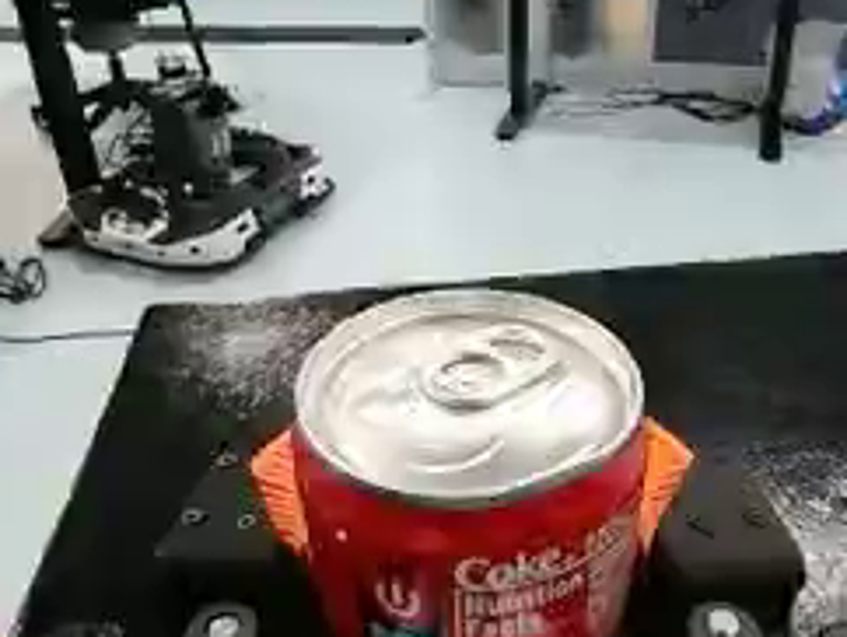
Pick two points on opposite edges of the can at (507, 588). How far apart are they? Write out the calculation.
Actual size ≈ 4.8 cm
Opposite edges: (318, 603), (629, 579)
Size in pixels = √((629 − 318)² + (603 − 579)²) = 312 px
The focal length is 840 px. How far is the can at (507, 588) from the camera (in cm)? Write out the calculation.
Distance from the camera = focal length × actual size / size in pixels = 840 × 4.8 / 312 = 12.9 cm
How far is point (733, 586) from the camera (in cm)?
13.6
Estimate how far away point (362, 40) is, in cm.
405.9
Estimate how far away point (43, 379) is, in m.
1.777
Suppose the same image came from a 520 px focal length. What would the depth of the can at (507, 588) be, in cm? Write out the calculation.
Distance from the camera = focal length × actual size / size in pixels = 520 × 4.8 / 312 = 8.0 cm
